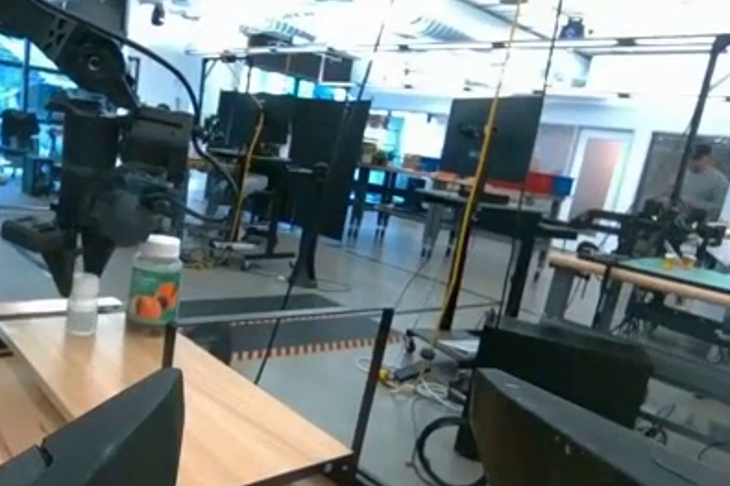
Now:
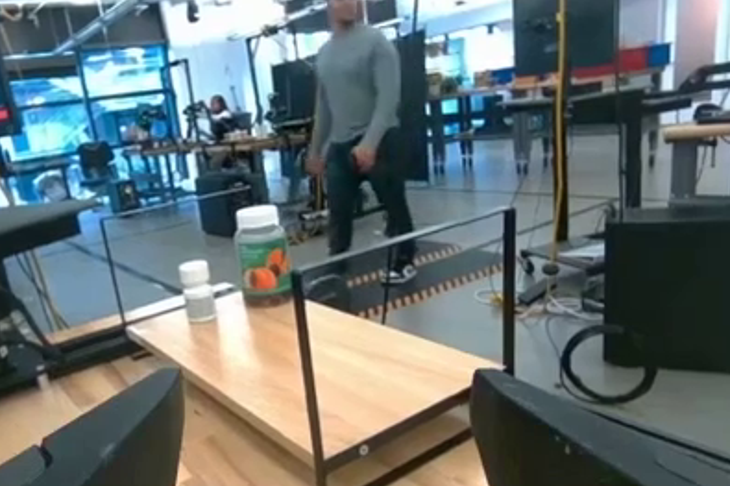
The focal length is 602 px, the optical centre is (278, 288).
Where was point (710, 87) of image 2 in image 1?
[595, 228]
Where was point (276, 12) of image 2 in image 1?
[239, 41]
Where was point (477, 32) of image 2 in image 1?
[417, 117]
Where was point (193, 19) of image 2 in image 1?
[156, 22]
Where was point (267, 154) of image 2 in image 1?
[194, 173]
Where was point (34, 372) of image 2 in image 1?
out of view
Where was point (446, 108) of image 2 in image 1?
[373, 178]
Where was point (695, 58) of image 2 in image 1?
[589, 198]
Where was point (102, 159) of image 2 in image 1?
[26, 131]
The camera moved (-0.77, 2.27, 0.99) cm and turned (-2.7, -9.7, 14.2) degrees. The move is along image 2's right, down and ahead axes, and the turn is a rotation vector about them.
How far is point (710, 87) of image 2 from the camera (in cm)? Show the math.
Same point in image 1: (595, 228)
Lens distortion: small
With the camera's turn undone = (595, 228) rotated by (2.7, 9.7, -14.2) degrees = (710, 92)
Shift in y = 92 - 87 = 5 px, too small to triangulate
Depth ≈ 243.8 cm
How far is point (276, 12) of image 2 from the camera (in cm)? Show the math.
Same point in image 1: (239, 41)
Lens distortion: small
With the camera's turn undone = (239, 41) rotated by (2.7, 9.7, -14.2) degrees = (276, 14)
Shift in y = 14 - 12 = 2 px, too small to triangulate
Depth ≈ 485.3 cm
